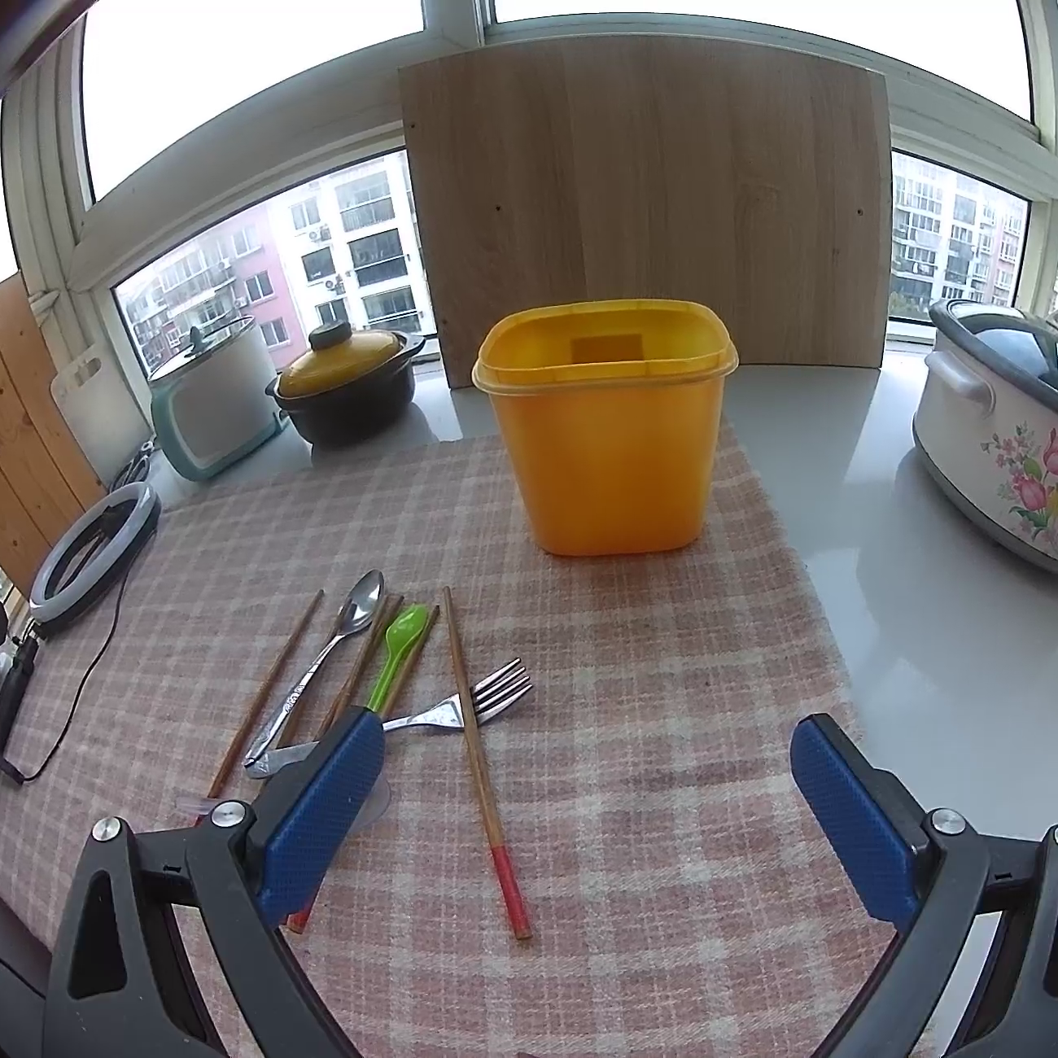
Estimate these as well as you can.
> For a 7 centimeters opening, is the yellow container at pixel [604, 395] narrow enough?
no
